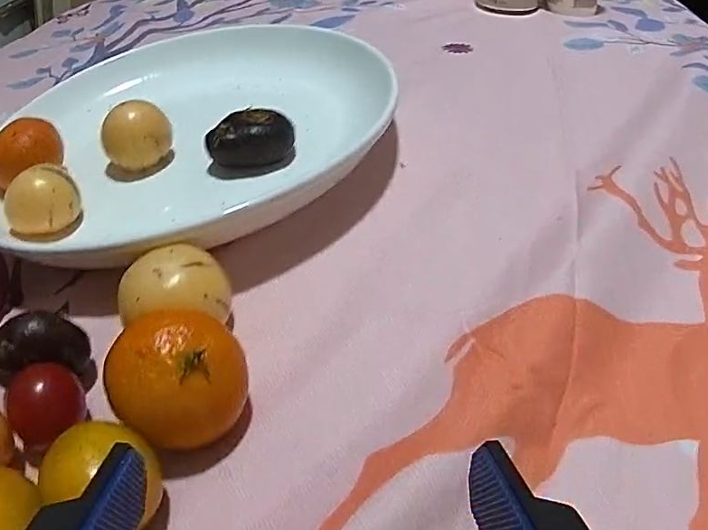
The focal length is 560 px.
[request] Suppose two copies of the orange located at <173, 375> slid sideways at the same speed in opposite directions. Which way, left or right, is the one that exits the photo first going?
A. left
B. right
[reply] A. left
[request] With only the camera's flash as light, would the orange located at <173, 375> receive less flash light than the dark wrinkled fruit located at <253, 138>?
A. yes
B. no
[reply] B. no
